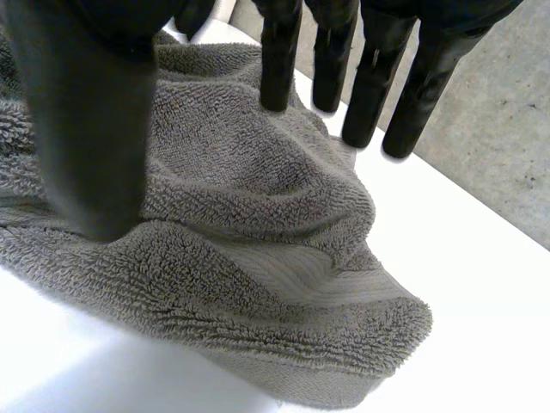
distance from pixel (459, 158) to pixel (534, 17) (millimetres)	235
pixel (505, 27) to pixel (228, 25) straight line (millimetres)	611
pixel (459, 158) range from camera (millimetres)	615
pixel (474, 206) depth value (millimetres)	551
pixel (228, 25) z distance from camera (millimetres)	864
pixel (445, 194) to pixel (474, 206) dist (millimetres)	65
